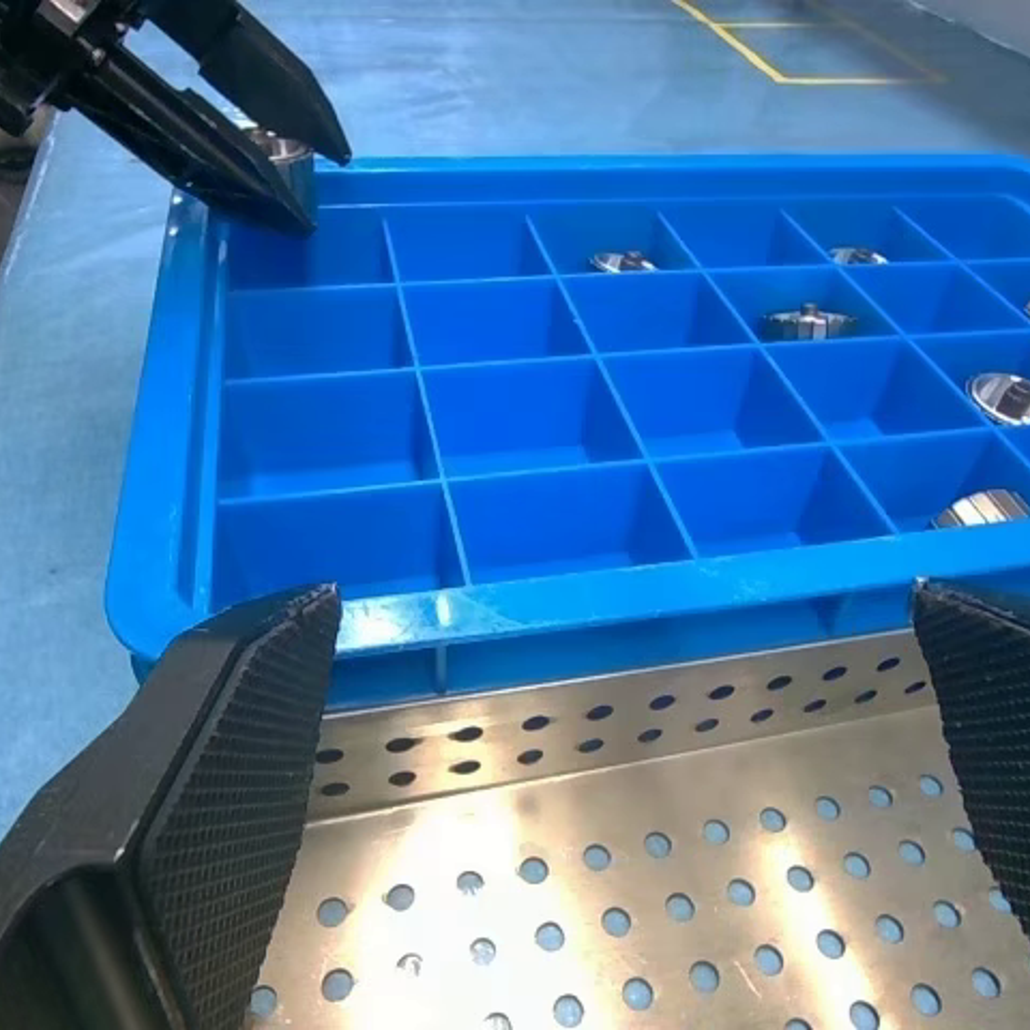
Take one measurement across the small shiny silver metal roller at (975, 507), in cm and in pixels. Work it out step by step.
Physical span ≈ 2.5 cm
Opposite edges: (941, 512), (1026, 502)
Span in the image = sqrt((1026 - 941)^2 + (512 - 502)^2) = 86 px
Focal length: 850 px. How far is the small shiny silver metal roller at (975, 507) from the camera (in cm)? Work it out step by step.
Depth = focal length * physical span / span in the image = 850 * 2.5 / 86 = 24.7 cm
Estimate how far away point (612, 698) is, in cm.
19.3
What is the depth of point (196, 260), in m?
0.259
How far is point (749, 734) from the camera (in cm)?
22.4
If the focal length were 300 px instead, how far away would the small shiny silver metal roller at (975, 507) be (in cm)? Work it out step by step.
Depth = focal length * physical span / span in the image = 300 * 2.5 / 86 = 8.7 cm
